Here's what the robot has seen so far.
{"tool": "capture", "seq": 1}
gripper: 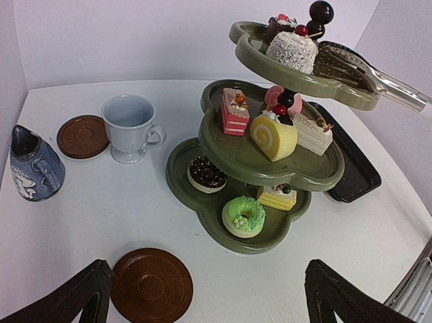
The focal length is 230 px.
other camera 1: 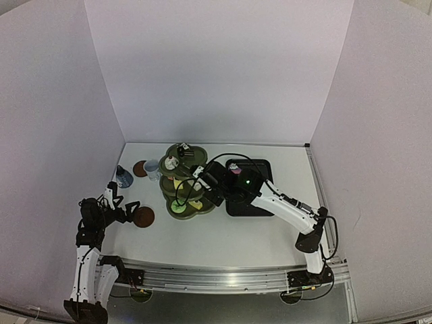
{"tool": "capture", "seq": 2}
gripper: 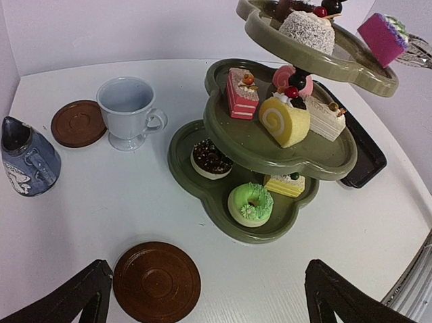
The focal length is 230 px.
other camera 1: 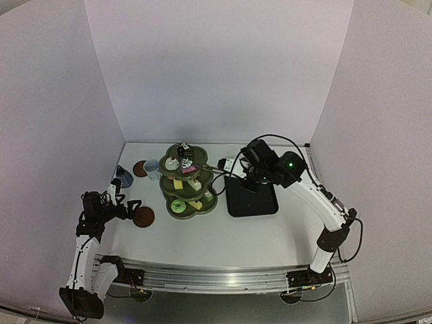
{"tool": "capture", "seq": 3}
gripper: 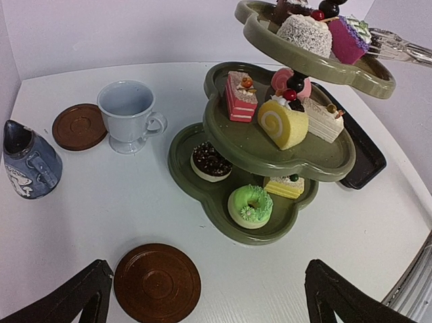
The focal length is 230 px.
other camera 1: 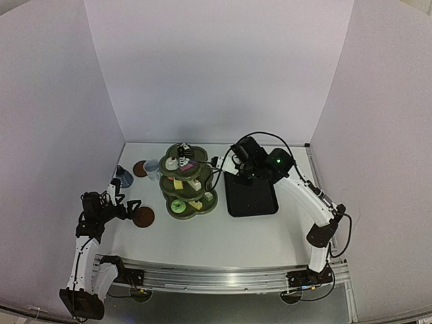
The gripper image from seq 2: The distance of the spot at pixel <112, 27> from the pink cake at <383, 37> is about 21 inches.
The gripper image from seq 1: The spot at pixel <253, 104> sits 15 inches from the camera.
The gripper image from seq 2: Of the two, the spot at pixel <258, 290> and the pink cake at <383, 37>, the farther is the spot at pixel <258, 290>.
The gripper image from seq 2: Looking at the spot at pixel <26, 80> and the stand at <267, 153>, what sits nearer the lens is the stand at <267, 153>.
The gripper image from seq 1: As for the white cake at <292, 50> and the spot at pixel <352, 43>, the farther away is the spot at pixel <352, 43>.
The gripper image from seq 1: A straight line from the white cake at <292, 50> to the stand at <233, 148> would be 5 inches long.
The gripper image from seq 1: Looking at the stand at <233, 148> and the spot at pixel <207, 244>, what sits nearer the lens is the stand at <233, 148>.
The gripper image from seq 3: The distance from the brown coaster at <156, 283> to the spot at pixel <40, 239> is 7 inches.
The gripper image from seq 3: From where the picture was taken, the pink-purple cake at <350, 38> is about 7 inches away.
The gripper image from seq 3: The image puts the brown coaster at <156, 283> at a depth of 10 inches.
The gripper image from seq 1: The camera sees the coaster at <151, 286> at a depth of 10 inches.
